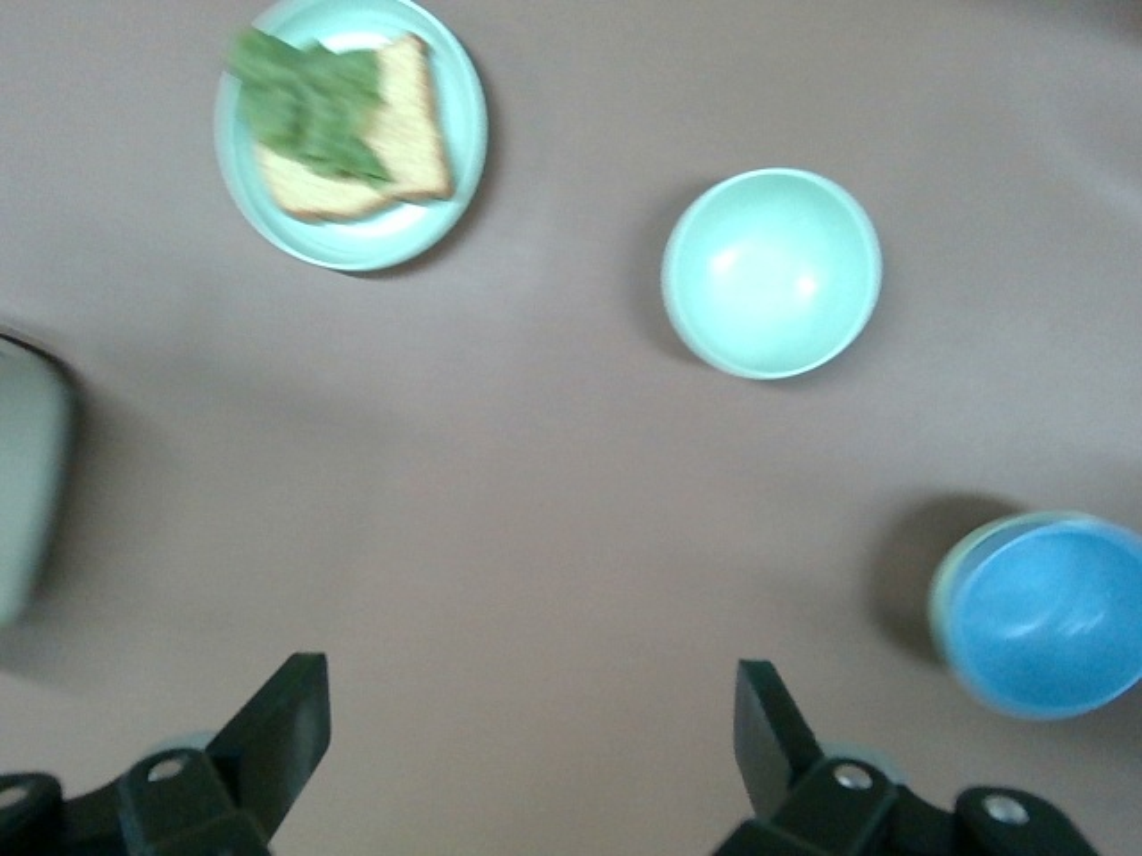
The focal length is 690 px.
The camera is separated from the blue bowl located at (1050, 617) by 19.0 in.
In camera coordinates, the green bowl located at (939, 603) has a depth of 18.5 in.
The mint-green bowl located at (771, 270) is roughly 5.6 in across.
